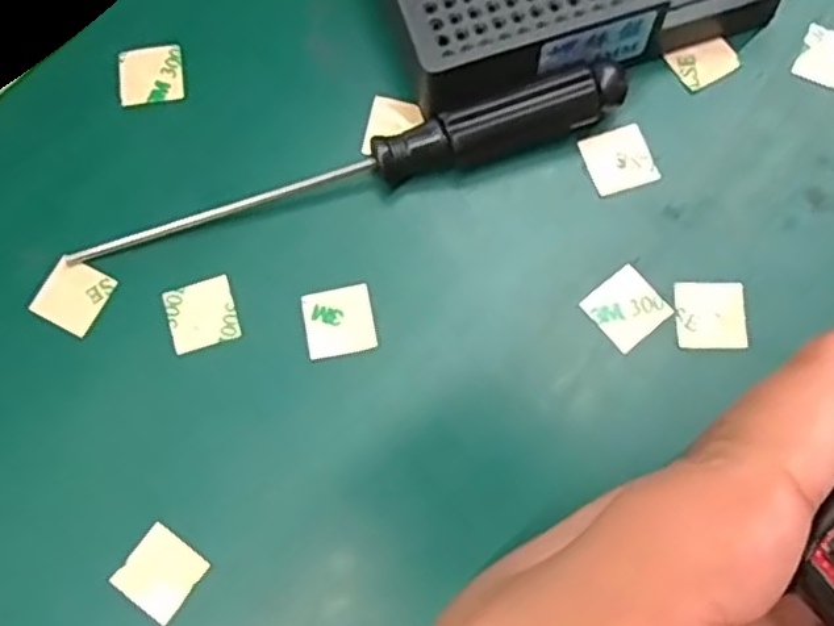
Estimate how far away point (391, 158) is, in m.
0.184
